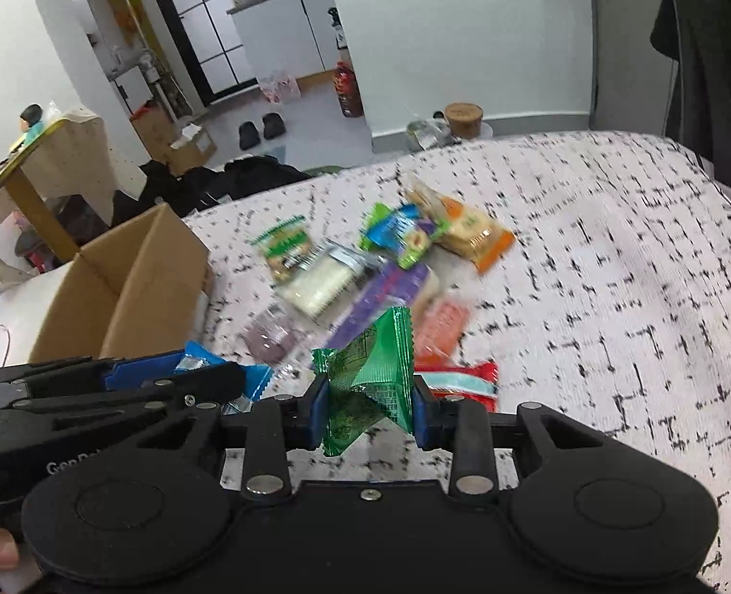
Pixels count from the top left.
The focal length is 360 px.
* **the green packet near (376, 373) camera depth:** 12.2 cm.
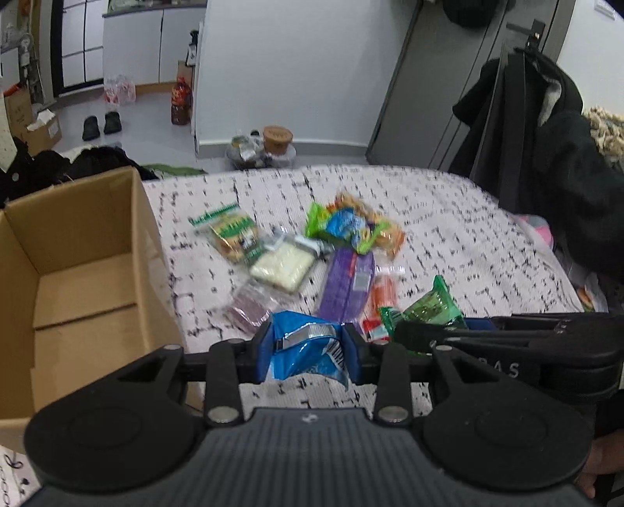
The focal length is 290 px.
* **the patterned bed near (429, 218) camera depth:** 38.2 cm.
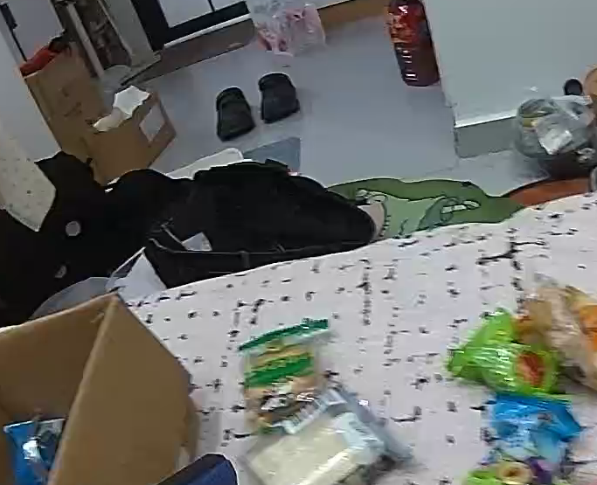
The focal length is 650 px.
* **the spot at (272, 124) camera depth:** 192.4 cm.
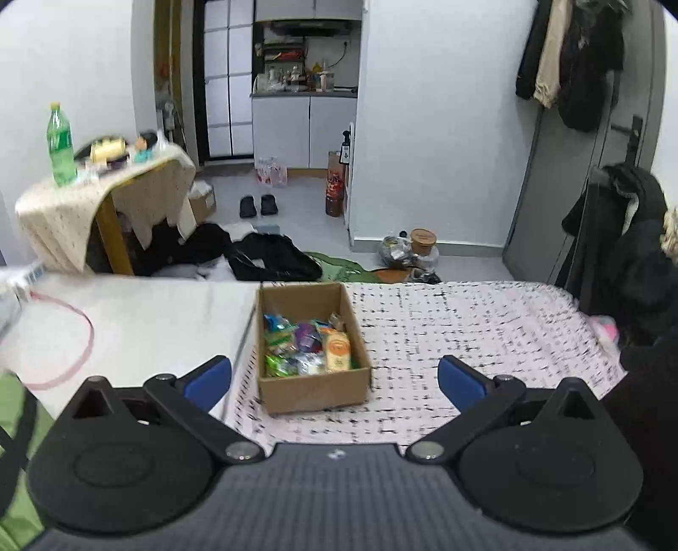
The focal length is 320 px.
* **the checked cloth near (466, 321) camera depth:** 61.2 cm.
